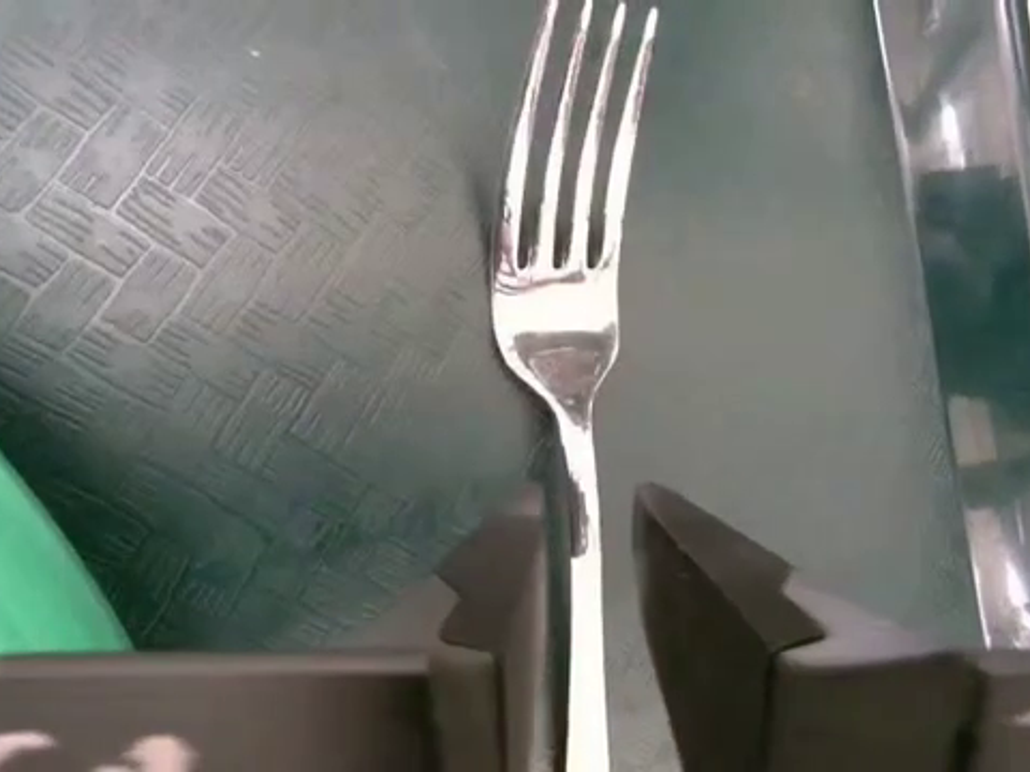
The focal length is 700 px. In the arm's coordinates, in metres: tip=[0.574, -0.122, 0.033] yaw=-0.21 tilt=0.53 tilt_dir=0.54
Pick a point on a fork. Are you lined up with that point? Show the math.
Fork: pixel (569, 279)
Where the gripper would land: (518, 491)
Error right in the picture ~ 0.008 m
Error up in the picture ~ 0.041 m
Picture right, in the arm's axes = (cos(yaw), sin(yaw)) = (cos(-0.21), sin(-0.21)) = (0.978, -0.208)
Picture up, in the arm's axes = (-sin(yaw), cos(yaw)) = (0.208, 0.978)
Move = error right * picture right + error up * picture up = 0.008 * (0.978, -0.208) + 0.041 * (0.208, 0.978) = (0.016, 0.038) m
Goal = tip + move = (0.574, -0.122) + (0.016, 0.038) = (0.590, -0.084) m
Distance to move = sqrt(0.016**2 + 0.038**2) = 0.041 m
Lined up (within 0.02 m)? 0.041 >= 0.02, so no
